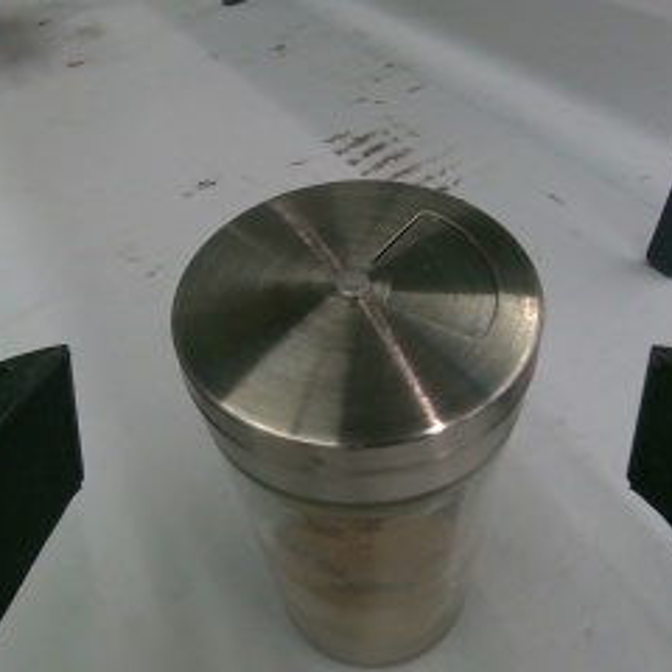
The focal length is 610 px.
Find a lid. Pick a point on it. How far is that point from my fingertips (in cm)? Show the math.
Where the fingertips would meet: pixel (343, 370), depth ≈ 11.2 cm
Lid: pixel (359, 312), depth ≈ 7.8 cm
Ahead = object depth - fingertip depth = 7.8 - 11.2 = -3.4 cm
Right of the fingertips ≈ -0.1 cm
Down from the fingertips ≈ -0.9 cm
Total distance = √(ahead² + right² + down²) = √((-3.4)² + (-0.1)² + (-0.9)²) = 3.5 cm
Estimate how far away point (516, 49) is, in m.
0.335
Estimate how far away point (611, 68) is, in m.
0.307
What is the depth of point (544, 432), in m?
0.174
